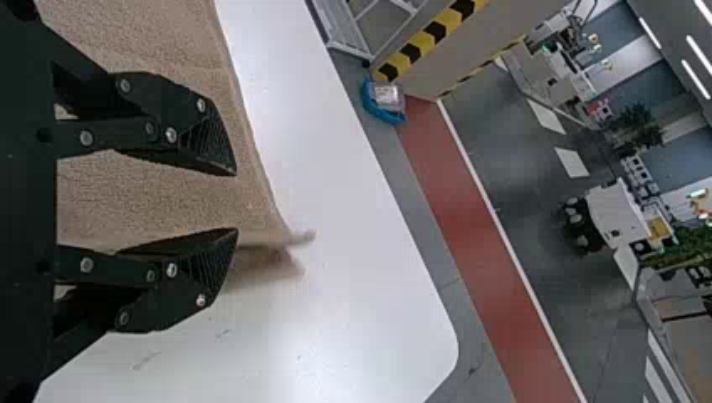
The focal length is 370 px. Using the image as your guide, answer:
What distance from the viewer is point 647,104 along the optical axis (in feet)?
38.82

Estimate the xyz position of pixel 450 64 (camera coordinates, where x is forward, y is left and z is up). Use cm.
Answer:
(251.4, -61.8, 93.6)

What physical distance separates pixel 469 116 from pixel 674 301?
17.012ft

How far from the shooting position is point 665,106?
11.67 m

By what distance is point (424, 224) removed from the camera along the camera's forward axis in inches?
81.98

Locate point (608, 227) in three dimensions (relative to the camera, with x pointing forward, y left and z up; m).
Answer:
(4.171, -2.851, -0.318)

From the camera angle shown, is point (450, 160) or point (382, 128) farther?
point (450, 160)

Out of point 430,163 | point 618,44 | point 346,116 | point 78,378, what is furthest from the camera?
point 618,44

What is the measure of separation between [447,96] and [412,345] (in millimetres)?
3249

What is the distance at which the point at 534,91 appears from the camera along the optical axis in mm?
6686

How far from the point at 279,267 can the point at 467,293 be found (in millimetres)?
1960

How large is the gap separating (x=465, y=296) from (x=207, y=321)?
78.22 inches

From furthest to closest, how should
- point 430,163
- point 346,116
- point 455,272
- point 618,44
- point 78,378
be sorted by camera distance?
point 618,44 → point 430,163 → point 455,272 → point 346,116 → point 78,378

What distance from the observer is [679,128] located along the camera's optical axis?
38.983ft

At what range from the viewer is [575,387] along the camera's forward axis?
8.469 feet

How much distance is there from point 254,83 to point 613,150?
15214mm

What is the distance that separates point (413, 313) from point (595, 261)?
519.2 cm

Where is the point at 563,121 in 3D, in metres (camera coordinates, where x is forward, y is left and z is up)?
(8.122, -4.525, 1.755)

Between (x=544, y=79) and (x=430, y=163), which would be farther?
(x=544, y=79)

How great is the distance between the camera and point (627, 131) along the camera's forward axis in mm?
12315

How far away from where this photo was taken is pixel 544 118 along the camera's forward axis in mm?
6694

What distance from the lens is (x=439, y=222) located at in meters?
2.21

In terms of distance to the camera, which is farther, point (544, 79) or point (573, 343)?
point (544, 79)
